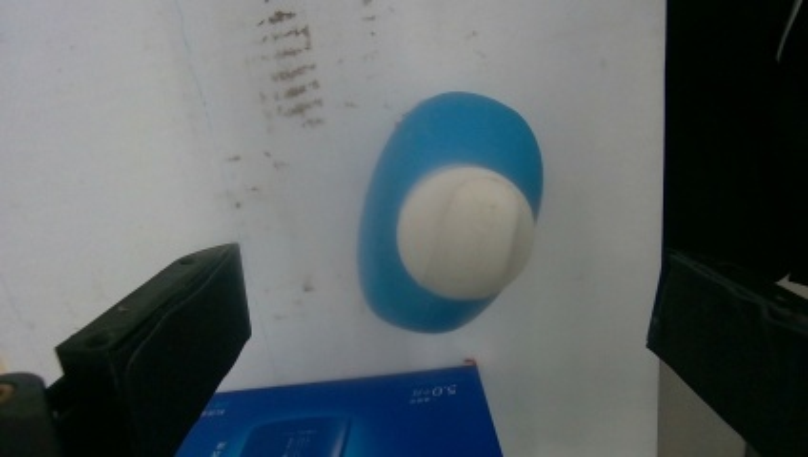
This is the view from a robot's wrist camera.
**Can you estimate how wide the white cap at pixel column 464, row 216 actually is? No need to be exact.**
3 centimeters

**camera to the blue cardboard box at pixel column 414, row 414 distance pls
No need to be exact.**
27 centimeters

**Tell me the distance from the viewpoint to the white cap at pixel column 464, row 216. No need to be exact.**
9 centimeters

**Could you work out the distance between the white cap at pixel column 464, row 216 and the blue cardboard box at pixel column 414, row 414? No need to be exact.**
22 centimeters

